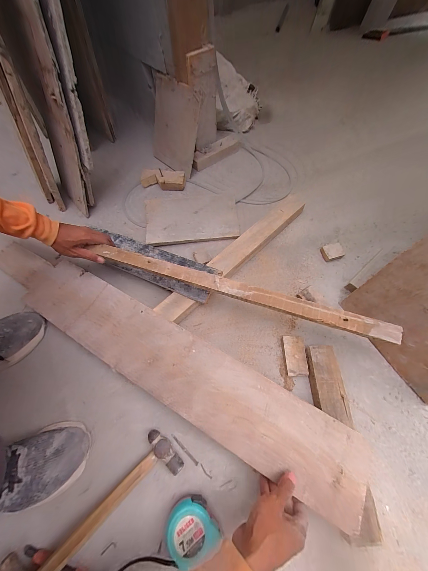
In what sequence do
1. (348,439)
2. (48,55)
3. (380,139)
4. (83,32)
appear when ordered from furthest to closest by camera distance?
(380,139), (83,32), (48,55), (348,439)

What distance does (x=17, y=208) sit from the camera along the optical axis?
42.8cm

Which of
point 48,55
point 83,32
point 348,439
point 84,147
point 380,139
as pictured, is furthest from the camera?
point 380,139

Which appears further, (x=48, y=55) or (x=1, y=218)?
(x=48, y=55)

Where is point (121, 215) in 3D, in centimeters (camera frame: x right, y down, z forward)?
(-31.0, -23.5, 72.3)

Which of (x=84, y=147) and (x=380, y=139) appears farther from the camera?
(x=380, y=139)

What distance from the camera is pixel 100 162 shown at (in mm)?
887

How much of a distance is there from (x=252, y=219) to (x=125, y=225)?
1.354 ft

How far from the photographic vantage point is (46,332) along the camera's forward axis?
0.54m

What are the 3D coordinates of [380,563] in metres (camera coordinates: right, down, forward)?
(0.276, 0.461, 0.358)

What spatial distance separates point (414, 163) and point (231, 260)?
2.572 feet

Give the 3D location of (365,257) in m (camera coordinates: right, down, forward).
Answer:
(0.430, -0.080, 0.611)

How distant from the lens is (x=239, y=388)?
0.43 m

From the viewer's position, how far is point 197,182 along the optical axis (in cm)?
77.3

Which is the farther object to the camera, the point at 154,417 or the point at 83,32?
the point at 83,32

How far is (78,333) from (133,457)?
28.2 centimetres

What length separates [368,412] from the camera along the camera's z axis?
0.46 m

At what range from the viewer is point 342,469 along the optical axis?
376 millimetres

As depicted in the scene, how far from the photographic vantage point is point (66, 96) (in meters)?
0.49

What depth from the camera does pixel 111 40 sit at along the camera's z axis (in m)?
0.84

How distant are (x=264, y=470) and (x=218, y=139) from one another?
100.1cm

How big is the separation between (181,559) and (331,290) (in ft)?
1.96

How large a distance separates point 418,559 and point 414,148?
1.10 metres
